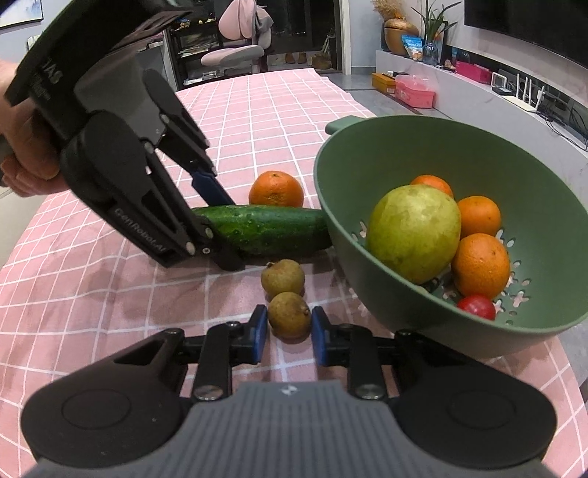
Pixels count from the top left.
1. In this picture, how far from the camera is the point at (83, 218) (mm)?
The depth is 287 millimeters.
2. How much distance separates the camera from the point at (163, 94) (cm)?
About 15.5 centimeters.
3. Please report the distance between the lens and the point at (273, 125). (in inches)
Maybe 15.7 inches.
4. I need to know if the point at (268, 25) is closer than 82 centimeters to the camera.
No
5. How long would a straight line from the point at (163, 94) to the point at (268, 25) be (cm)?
Roughly 207.6 centimeters.
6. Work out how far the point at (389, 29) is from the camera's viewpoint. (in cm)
Close to 163.1 centimeters.
